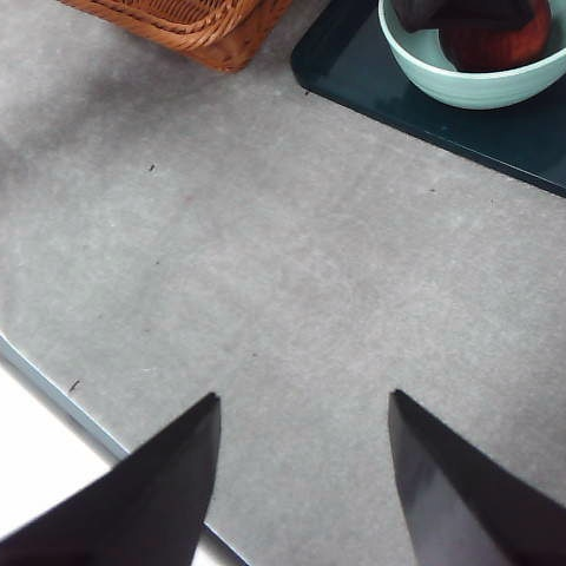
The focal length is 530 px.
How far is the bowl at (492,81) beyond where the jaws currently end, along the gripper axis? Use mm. 190 millimeters
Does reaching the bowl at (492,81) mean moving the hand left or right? right
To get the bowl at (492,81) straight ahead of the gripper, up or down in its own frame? up
